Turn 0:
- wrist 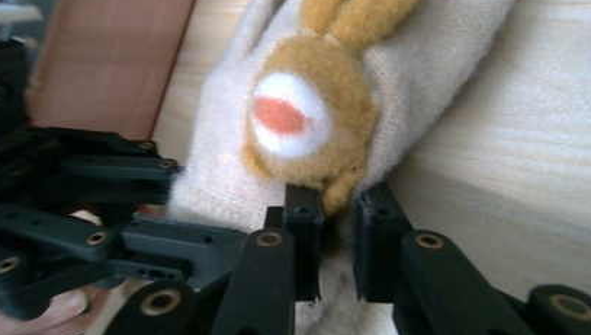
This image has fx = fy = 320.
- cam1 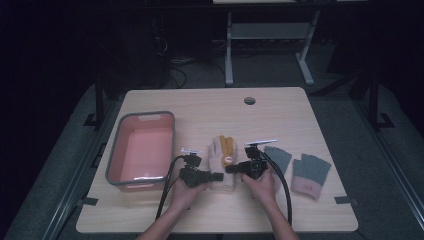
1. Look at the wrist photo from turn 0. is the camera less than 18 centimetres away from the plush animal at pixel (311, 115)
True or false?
true
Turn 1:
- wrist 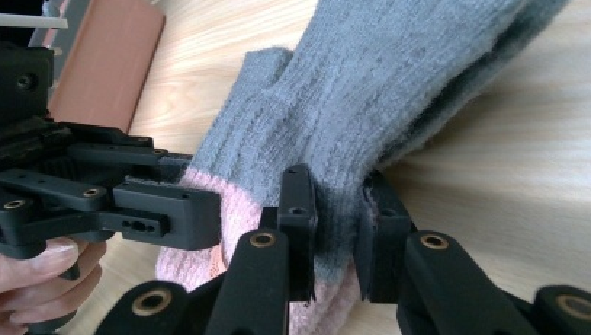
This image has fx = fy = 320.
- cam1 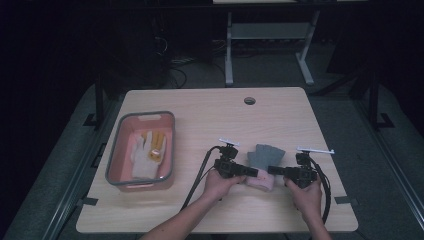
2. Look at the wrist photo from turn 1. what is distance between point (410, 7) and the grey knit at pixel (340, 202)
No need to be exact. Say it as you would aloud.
six centimetres
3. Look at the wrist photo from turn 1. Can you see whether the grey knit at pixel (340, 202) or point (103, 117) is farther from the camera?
point (103, 117)
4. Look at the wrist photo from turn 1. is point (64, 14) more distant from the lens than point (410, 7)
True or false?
true
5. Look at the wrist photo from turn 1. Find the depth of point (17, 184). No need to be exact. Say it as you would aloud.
twelve centimetres
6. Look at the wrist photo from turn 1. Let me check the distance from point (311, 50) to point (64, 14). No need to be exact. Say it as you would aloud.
thirty centimetres
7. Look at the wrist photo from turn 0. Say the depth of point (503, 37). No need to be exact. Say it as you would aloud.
nine centimetres
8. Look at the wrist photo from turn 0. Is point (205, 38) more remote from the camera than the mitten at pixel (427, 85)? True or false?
true
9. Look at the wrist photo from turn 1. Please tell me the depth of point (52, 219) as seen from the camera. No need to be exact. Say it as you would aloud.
eleven centimetres
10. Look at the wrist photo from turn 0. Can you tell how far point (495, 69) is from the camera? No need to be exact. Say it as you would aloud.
nine centimetres
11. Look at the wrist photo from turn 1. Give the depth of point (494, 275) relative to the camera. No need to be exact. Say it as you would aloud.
ten centimetres
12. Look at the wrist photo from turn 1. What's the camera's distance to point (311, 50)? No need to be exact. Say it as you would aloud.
twelve centimetres
